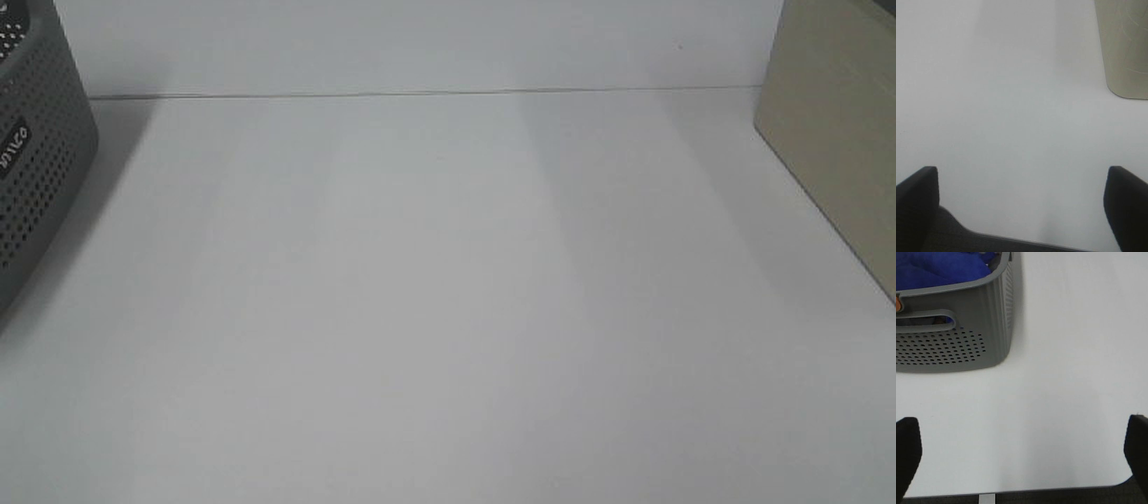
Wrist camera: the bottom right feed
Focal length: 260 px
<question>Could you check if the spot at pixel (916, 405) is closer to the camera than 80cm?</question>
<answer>yes</answer>
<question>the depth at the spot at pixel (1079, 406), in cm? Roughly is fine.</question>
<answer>41cm</answer>
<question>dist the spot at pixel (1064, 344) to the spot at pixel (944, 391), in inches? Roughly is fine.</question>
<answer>9in</answer>
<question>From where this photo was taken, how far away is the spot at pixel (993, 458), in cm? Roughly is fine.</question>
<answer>38cm</answer>
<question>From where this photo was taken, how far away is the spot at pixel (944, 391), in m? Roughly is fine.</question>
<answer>0.43m</answer>
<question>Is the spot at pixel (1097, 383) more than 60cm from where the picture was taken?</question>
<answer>no</answer>
